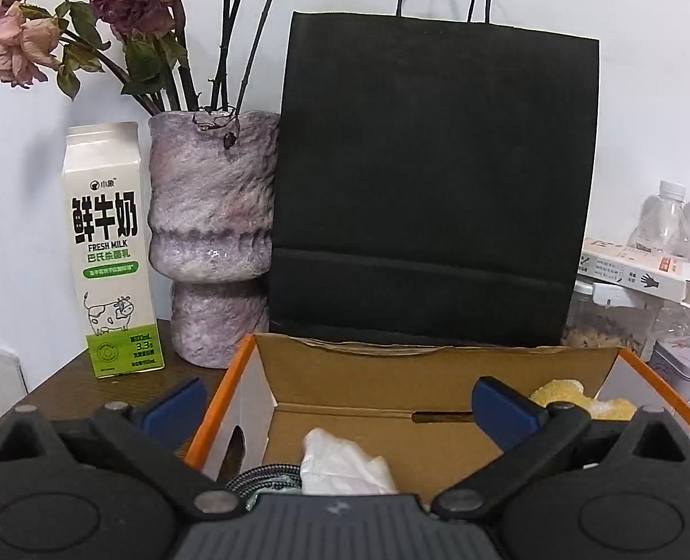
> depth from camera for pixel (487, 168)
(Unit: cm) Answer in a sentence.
It's about 29.5 cm away.
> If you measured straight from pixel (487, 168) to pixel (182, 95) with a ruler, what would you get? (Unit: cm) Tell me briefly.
Approximately 27.9 cm.
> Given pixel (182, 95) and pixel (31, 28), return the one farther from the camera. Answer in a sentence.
Pixel (182, 95) is the more distant one.
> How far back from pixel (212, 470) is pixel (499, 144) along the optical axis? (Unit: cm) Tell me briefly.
9.7 cm more distance.
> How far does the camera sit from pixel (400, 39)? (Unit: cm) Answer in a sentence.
It's about 28.1 cm away.
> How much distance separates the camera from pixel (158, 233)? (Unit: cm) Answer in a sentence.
Pixel (158, 233) sits about 34.1 cm away.
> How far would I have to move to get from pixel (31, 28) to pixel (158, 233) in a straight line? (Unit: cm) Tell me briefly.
About 21.6 cm apart.
